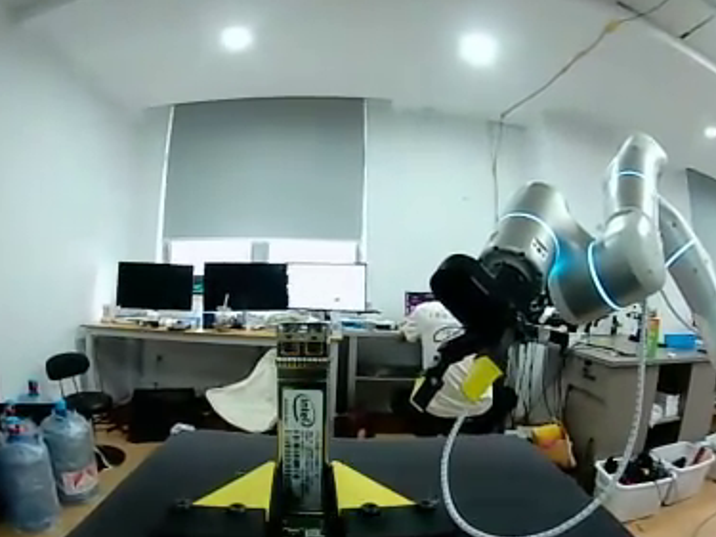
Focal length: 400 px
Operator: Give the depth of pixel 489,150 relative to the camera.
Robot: 3.16 m
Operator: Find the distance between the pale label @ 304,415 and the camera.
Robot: 0.11 m
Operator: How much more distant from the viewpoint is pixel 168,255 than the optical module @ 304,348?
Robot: 2.90 m
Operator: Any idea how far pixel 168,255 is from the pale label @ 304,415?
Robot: 3.27 m
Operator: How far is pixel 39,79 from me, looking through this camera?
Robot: 1.67 m
